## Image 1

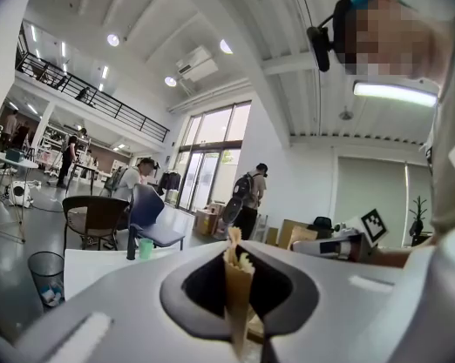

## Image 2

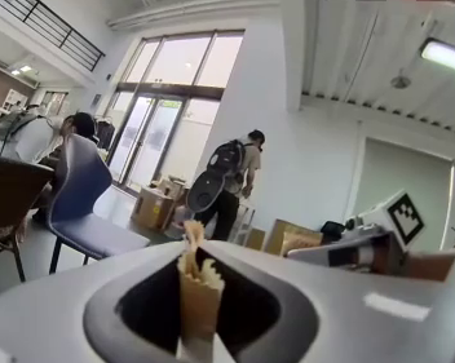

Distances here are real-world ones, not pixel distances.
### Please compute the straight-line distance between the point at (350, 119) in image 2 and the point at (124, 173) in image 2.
14.2 feet

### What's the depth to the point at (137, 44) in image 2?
13.9 feet

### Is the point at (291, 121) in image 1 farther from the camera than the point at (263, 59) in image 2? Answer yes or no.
no

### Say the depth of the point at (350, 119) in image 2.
9.0 feet

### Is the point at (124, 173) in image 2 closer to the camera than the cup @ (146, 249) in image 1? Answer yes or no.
no

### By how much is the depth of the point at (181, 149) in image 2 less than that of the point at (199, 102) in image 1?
4.7 feet

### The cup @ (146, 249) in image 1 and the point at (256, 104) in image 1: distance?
14.4 feet

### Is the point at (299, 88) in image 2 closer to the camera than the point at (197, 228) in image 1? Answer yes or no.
yes

